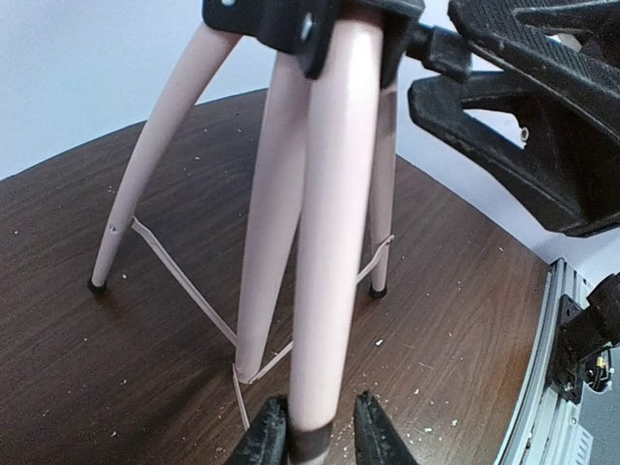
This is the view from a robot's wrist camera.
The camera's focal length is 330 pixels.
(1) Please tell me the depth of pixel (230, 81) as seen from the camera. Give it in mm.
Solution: 599
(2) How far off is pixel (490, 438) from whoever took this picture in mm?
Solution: 264
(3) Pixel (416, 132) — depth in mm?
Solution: 611
